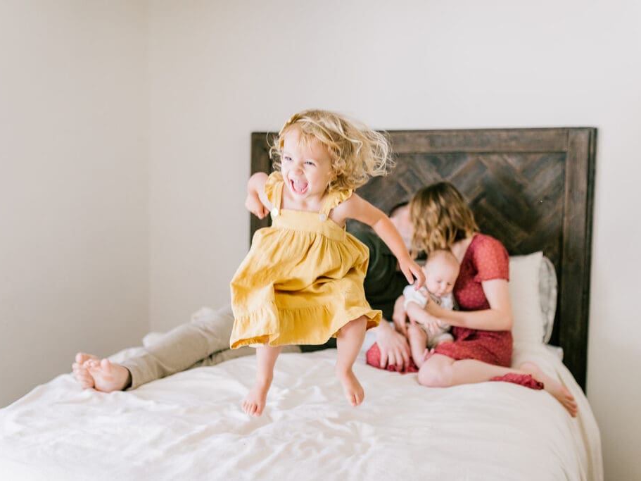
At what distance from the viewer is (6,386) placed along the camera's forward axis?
8.54ft

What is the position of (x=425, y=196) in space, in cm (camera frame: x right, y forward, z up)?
(38, 242, 16)

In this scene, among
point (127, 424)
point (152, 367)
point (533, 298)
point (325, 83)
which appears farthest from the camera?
point (325, 83)

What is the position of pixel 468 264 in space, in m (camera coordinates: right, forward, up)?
(0.53, 2.43, -0.09)

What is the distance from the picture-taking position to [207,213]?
131 inches

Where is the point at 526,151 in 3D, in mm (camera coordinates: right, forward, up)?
(848, 2779, 365)

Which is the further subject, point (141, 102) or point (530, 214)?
point (141, 102)

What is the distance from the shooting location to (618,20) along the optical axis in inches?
104

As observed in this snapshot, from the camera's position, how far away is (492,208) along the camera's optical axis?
2.85m

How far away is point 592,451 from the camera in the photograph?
2.22 meters

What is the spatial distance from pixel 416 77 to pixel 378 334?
3.94 ft

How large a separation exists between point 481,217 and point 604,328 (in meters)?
0.66

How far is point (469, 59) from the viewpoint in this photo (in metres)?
2.84

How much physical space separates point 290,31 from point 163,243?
1225 mm

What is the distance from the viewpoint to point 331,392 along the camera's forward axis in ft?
6.68

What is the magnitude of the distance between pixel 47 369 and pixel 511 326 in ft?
6.10

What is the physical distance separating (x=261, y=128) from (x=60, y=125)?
2.95ft

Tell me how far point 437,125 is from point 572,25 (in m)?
0.65

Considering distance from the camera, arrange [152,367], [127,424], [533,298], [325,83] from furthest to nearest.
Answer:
[325,83], [533,298], [152,367], [127,424]

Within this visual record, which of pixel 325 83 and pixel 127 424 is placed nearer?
pixel 127 424

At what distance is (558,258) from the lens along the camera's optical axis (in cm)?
276

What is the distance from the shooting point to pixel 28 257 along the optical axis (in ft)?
8.72

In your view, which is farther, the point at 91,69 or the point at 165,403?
the point at 91,69
